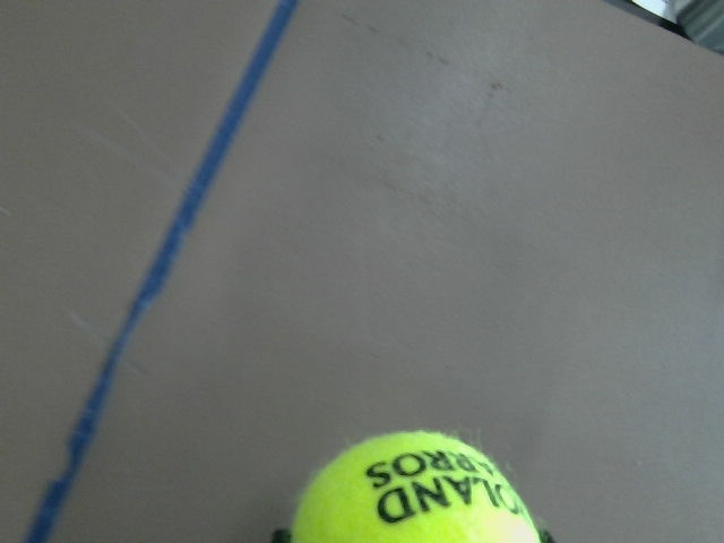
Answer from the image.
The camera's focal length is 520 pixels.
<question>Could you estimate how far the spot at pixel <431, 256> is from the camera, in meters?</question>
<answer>0.282 m</answer>
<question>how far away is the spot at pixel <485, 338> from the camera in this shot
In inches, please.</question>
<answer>11.0 in</answer>
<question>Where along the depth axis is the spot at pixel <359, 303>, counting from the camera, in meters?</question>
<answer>0.275 m</answer>
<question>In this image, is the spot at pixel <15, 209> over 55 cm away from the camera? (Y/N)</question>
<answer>N</answer>
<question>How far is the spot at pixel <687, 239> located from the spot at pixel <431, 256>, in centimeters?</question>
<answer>14.9 cm</answer>
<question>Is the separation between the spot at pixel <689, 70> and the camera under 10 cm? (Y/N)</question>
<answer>N</answer>
